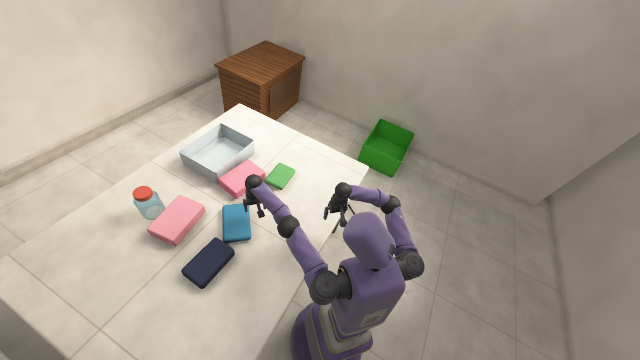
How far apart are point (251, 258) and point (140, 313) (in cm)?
41.1

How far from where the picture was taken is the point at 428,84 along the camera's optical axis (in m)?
2.42

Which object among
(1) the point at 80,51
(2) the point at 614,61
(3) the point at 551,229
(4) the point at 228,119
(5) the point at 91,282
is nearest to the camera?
(5) the point at 91,282

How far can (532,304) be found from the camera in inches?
78.21

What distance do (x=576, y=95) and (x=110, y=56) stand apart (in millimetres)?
3825

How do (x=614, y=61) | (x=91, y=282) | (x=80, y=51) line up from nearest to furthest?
(x=91, y=282) < (x=614, y=61) < (x=80, y=51)

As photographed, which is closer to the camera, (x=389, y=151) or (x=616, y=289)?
(x=616, y=289)

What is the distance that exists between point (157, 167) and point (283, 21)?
2.21 metres

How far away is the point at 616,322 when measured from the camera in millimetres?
1622

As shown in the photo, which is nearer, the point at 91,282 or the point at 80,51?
the point at 91,282

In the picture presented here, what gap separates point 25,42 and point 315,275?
2485mm

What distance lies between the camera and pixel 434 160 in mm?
2902

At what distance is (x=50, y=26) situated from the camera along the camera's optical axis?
1767mm

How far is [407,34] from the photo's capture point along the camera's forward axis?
2240 millimetres

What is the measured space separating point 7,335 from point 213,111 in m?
2.24

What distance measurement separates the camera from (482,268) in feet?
6.95

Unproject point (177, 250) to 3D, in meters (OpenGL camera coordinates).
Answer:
(-0.591, -0.292, -1.046)

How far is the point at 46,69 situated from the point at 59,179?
32.48 inches

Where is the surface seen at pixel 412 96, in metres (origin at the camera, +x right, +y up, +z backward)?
(0.939, 0.848, -2.562)

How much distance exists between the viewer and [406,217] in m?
2.33

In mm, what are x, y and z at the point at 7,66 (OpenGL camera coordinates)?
(-2077, 754, -1677)

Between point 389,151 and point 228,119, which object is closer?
point 228,119

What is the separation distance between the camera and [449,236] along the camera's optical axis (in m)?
2.27
